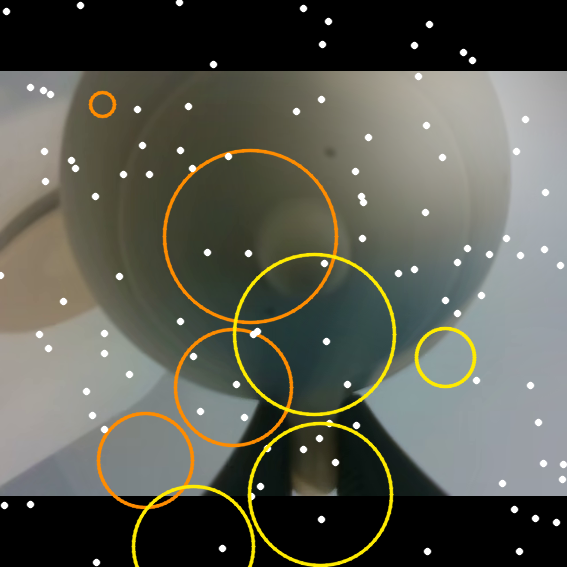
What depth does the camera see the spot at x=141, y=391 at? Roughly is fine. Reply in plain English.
It's about 23 in away.

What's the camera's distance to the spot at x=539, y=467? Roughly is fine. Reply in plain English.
Roughly 16 in from the viewpoint.

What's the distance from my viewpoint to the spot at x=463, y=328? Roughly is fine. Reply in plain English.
16 in or so.

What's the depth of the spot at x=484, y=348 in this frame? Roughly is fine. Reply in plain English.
Close to 16 in.

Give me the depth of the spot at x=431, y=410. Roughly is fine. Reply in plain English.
Maybe 18 in.

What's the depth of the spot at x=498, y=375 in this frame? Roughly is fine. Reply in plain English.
It's about 16 in away.

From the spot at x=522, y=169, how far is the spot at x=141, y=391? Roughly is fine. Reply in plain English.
It comes to 17 in.

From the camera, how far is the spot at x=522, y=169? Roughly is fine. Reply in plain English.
Around 14 in.

